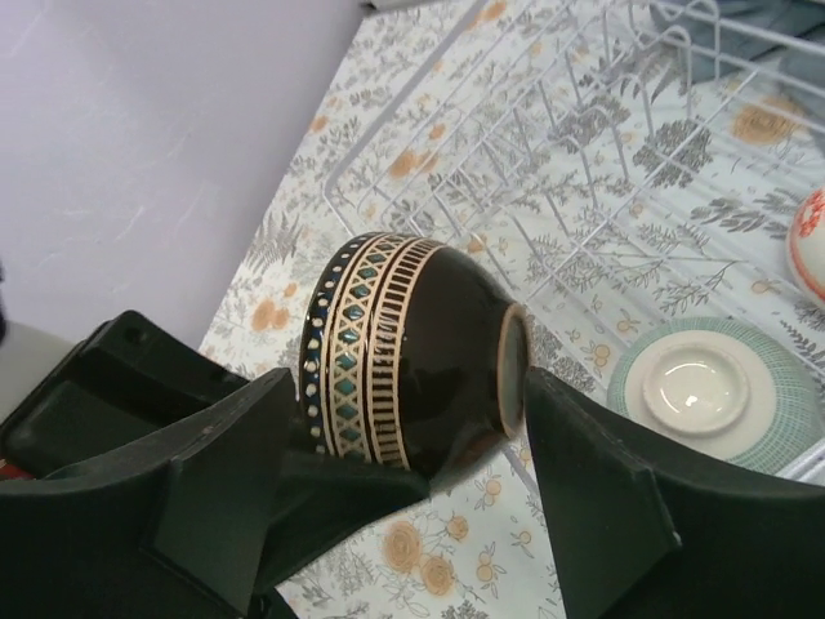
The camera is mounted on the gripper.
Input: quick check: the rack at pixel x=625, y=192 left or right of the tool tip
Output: With the gripper as reference, the rack at pixel x=625, y=192 sits to the right.
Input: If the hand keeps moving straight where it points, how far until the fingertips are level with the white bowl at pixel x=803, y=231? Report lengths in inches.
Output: The forward distance from the fingertips along the tool axis to the white bowl at pixel x=803, y=231 is 5 in.
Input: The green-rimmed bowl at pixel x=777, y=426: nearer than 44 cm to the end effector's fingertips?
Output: Yes.
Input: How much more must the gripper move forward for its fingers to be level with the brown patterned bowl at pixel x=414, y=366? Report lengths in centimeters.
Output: Depth-wise, along the approach, the brown patterned bowl at pixel x=414, y=366 lies in front of the fingers by 1 cm.
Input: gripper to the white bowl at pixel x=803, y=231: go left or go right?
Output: From the hand's current position, the white bowl at pixel x=803, y=231 is to the right.
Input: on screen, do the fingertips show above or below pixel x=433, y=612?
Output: In the frame, the fingertips are above pixel x=433, y=612.
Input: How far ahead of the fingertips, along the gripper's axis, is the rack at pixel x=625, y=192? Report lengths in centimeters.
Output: The approach-axis offset between the TCP and the rack at pixel x=625, y=192 is 26 cm.
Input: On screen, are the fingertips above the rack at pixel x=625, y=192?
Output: No.
